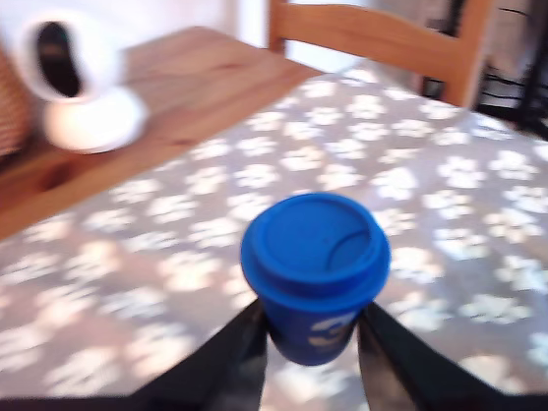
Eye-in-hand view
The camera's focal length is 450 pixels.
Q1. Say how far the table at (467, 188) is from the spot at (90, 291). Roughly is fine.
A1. 29 cm.

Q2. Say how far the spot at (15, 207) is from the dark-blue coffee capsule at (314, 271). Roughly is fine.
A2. 37 cm.

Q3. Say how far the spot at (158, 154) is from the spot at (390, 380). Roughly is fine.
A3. 38 cm.

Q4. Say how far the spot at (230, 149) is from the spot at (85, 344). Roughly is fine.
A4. 22 cm.

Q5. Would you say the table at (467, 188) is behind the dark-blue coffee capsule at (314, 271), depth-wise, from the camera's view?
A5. Yes.

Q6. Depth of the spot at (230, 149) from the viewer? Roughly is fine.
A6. 43 cm.

